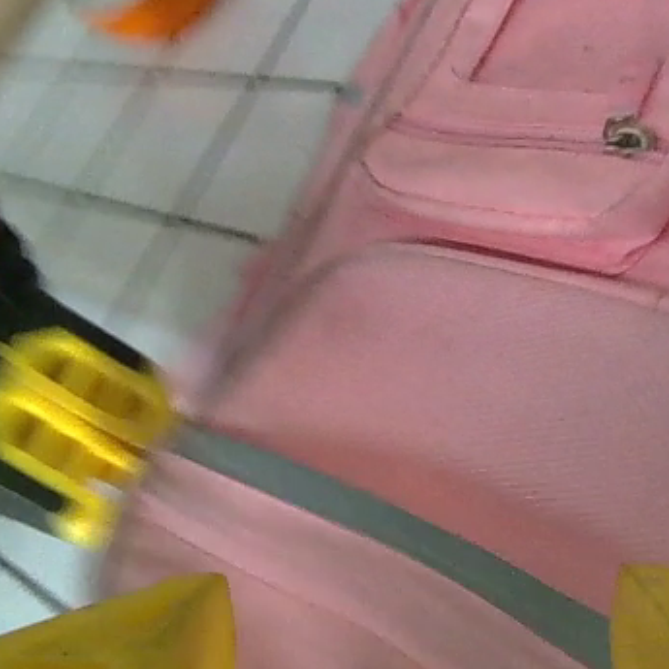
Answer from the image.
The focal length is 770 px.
* **the bag near (613, 379) offset from the jaw tips along pointing direction:** 3.7 inches
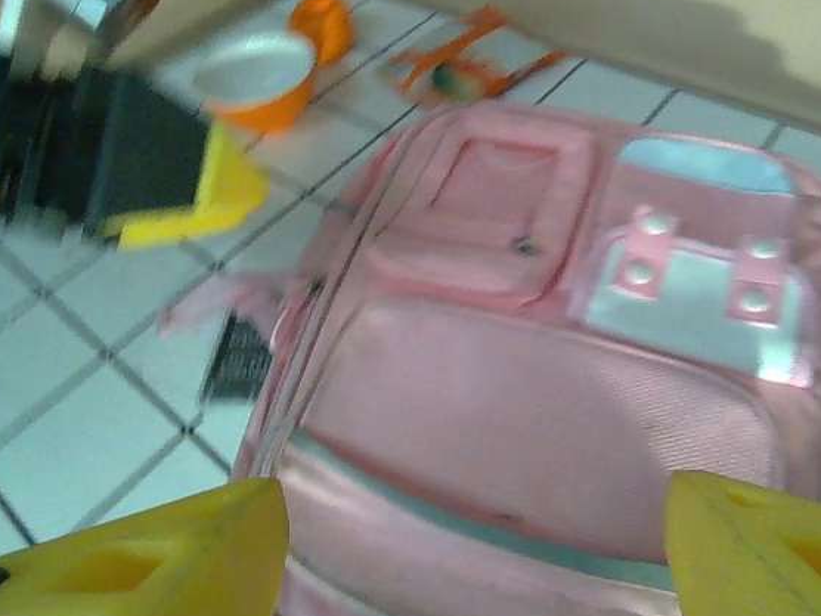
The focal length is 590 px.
* **the bag near (548, 417) offset from the jaw tips along pointing direction:** 5.7 inches
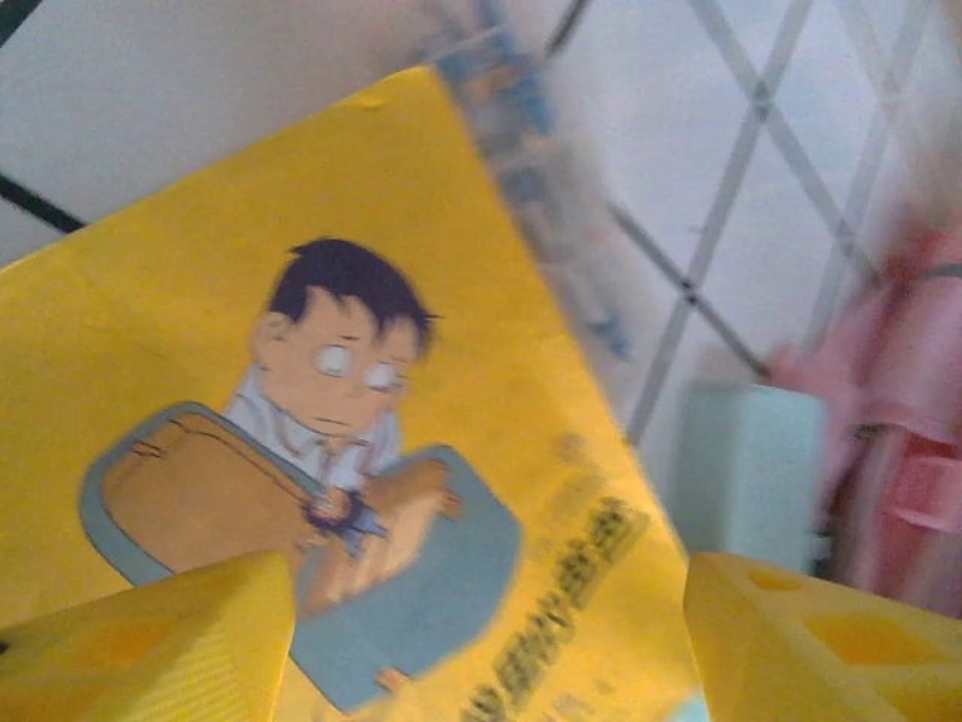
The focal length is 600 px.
* **the student bag near (917, 408) offset from the jaw tips along pointing direction:** 6.9 inches
